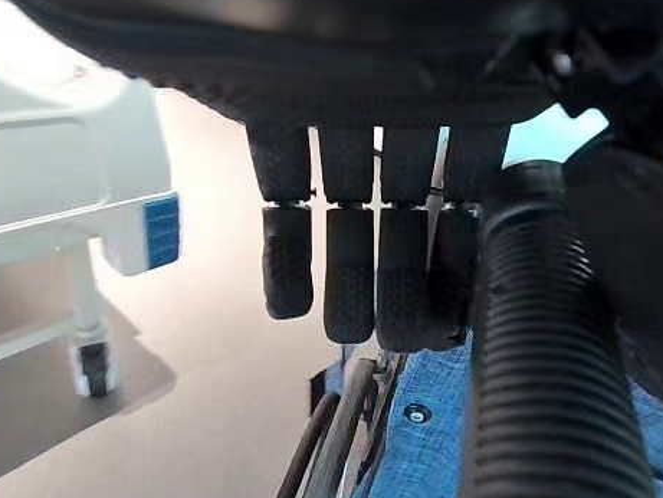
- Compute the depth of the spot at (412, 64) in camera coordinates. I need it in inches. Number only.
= 2.4
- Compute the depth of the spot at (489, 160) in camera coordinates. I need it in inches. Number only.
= 4.0
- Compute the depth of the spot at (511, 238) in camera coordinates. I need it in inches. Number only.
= 2.9
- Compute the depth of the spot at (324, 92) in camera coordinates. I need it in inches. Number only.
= 2.8
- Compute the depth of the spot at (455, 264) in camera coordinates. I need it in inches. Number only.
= 4.5
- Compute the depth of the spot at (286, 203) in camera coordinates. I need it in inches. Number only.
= 5.2
